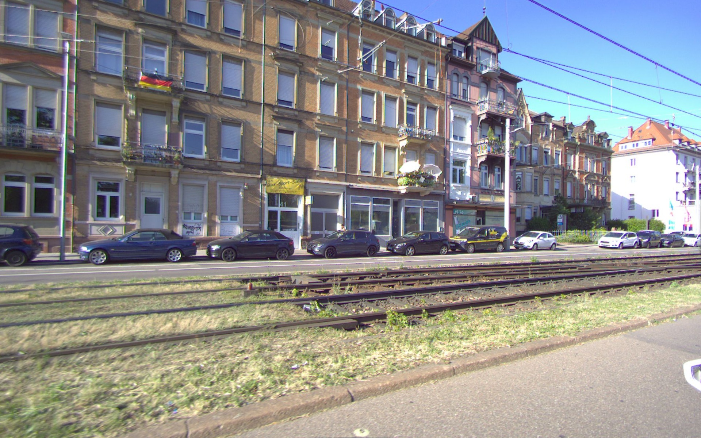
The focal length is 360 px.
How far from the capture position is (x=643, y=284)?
956cm

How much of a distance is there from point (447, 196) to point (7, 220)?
27.2m

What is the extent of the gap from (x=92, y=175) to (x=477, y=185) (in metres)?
27.6

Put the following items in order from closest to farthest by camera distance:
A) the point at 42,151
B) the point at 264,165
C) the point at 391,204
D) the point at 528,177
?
the point at 42,151 < the point at 264,165 < the point at 391,204 < the point at 528,177

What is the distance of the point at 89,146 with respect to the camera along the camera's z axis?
1772cm

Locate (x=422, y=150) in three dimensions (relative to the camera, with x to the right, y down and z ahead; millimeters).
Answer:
(5518, -5367, 28437)

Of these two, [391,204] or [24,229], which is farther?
[391,204]

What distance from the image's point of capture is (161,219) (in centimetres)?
1999

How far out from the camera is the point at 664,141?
64824 millimetres

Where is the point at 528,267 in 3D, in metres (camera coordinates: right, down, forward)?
(5.98, 1.50, 12.23)

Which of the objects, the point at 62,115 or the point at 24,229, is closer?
the point at 24,229

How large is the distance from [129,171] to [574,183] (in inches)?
2054

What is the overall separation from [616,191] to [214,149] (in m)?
78.7

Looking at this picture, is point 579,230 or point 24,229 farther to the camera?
point 579,230

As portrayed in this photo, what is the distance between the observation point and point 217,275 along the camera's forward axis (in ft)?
32.4

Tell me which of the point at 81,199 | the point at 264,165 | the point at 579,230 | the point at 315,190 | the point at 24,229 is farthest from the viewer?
the point at 579,230

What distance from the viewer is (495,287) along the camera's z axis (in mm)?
8820

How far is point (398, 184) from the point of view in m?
26.7

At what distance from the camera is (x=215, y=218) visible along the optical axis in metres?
20.7

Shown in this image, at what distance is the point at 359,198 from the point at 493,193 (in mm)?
14166

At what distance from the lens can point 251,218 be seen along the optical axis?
21.8 m

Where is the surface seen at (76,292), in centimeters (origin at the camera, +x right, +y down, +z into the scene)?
(-531, 130, 689)

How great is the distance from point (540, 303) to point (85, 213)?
2009 cm
